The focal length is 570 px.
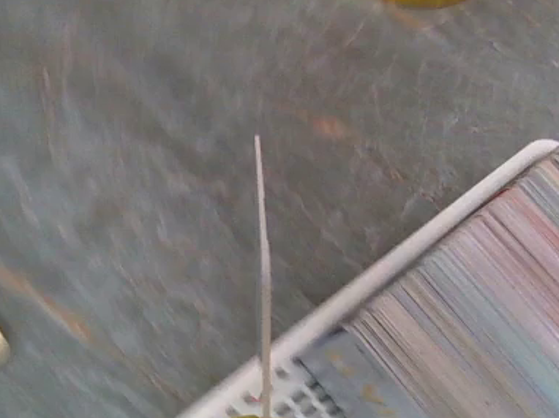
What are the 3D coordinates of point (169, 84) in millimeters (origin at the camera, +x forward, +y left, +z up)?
(307, 59, 66)

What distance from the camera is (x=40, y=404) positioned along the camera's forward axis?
235mm

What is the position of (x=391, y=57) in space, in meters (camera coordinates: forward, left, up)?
(0.351, -0.068, 0.091)

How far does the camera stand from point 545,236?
259mm

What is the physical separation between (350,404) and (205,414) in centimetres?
6.7

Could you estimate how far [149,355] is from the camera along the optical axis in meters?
0.25

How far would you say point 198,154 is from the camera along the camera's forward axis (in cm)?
29.6

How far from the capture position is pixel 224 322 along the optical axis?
10.51 inches

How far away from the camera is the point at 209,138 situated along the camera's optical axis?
30.1cm

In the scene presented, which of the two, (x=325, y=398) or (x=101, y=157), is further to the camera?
(x=101, y=157)

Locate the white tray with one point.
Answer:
(384, 271)

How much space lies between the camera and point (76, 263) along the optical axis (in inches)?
10.26

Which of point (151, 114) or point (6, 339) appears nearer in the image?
point (6, 339)

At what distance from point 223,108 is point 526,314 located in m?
0.18

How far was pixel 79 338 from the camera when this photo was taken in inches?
9.80

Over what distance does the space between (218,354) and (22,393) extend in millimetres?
85

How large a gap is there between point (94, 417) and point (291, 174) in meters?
0.15

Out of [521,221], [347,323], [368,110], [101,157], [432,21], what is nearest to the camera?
[347,323]
